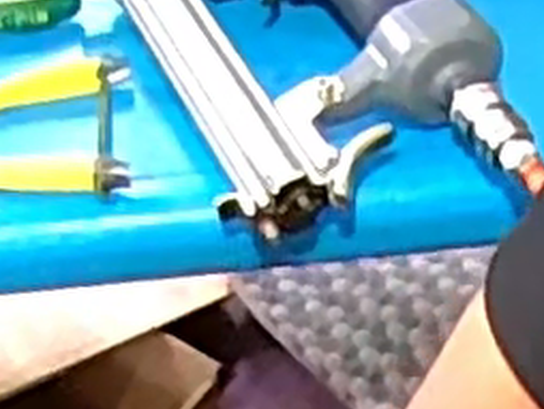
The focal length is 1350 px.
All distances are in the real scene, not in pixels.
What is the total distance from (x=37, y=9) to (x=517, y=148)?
0.891 ft

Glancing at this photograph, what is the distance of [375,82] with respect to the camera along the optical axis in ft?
1.934

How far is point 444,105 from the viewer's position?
592 millimetres

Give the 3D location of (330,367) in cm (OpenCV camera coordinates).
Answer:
(4.5, 12.4, 103.3)

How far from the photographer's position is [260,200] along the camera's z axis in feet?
1.779

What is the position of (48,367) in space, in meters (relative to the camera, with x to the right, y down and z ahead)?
(-0.172, 0.125, 1.034)

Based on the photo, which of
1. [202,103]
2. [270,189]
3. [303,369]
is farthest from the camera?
[303,369]

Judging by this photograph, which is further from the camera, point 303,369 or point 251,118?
point 303,369

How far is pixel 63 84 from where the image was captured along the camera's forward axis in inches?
25.32

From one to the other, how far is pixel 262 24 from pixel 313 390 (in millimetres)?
433

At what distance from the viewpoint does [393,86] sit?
1.928 ft

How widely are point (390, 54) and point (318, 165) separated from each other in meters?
0.070

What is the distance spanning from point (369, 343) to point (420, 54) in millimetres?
470

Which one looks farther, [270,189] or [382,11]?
[382,11]

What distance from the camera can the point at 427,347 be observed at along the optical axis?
39.81 inches

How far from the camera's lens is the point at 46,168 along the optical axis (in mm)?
579

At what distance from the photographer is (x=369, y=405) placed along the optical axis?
1.018 m

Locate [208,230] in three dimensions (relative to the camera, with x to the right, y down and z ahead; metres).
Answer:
(-0.027, 0.011, 0.584)

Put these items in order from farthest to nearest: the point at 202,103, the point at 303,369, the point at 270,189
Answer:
the point at 303,369
the point at 202,103
the point at 270,189

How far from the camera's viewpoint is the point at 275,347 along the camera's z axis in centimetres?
106.3

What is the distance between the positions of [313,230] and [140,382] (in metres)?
0.543

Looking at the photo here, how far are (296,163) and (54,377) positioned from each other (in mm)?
560
